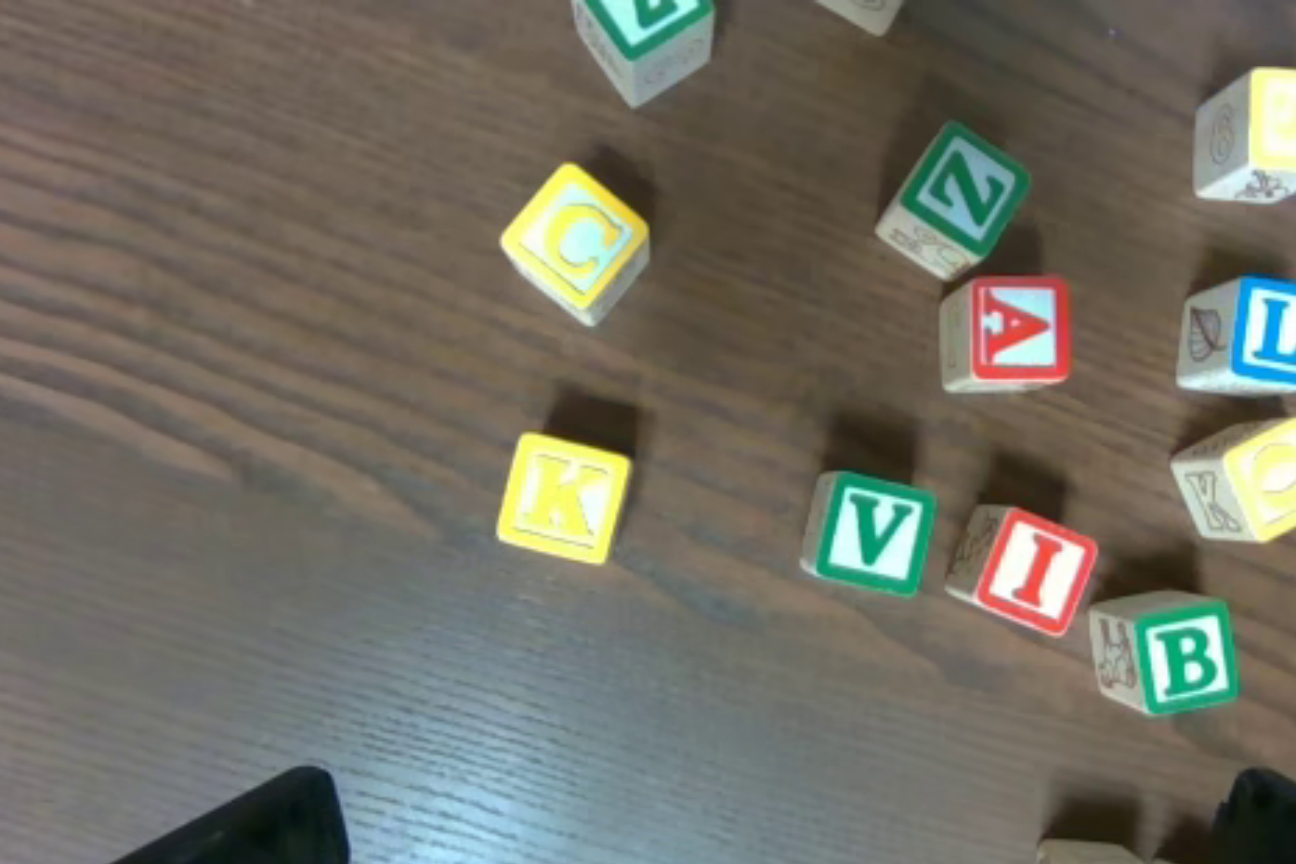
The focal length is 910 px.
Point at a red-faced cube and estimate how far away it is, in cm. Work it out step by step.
Pixel: (1004, 316)
Endpoints: (940, 334), (1068, 334)
Size in the image = 1068 − 940 = 128 px
True size ≈ 3.7 cm
Distance = focal length × true size / size in the image = 910 × 3.7 / 128 = 26.3 cm
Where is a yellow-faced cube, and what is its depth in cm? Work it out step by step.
Pixel: (578, 235)
Endpoints: (541, 290), (617, 198)
Size in the image = √((617 − 541)² + (290 − 198)²) = 119 px
True size ≈ 3.2 cm
Distance = focal length × true size / size in the image = 910 × 3.2 / 119 = 24.5 cm
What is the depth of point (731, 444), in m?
0.28
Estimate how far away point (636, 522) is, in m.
0.28
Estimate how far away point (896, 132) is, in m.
0.28
